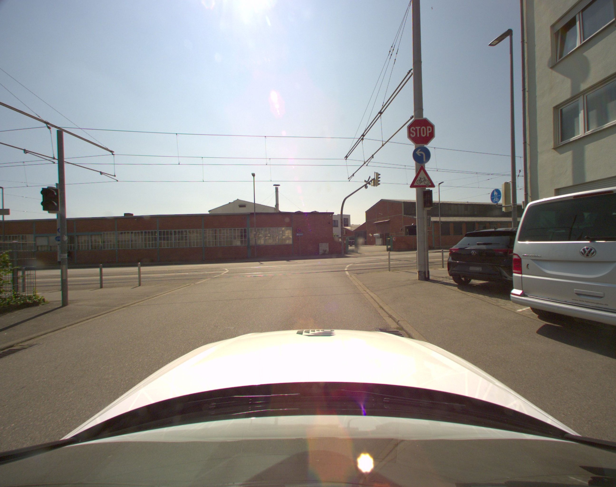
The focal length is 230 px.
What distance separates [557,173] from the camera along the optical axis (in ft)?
25.6

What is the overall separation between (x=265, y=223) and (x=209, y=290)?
20193 mm

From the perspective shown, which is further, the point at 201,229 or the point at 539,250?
the point at 201,229

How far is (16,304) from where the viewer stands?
17.1ft

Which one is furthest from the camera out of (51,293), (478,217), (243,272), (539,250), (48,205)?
(478,217)

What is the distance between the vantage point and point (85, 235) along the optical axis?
26699mm

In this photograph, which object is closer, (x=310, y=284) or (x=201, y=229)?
(x=310, y=284)

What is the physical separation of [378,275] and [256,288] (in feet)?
15.8

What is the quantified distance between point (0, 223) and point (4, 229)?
1.07 m

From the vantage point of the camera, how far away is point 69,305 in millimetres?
5388

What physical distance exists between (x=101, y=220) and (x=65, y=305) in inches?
1114

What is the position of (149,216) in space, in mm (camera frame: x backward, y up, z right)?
(-26041, 2852, -18387)

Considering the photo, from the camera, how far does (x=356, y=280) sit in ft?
28.4

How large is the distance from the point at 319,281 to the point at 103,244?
102 ft

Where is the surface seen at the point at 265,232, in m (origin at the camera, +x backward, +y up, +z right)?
(-26.85, 1.12, -5.44)

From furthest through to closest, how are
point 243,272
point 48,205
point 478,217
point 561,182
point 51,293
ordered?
point 478,217 > point 243,272 > point 561,182 > point 51,293 > point 48,205

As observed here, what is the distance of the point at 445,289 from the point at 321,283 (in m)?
3.66

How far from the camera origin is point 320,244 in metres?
27.7

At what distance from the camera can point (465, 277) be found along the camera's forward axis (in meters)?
6.61

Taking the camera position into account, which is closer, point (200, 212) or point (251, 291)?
point (251, 291)

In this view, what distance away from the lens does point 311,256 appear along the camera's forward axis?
24.8 meters

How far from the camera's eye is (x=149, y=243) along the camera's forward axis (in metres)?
26.0

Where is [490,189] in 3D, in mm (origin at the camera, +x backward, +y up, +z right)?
(-9398, 2123, 7251)
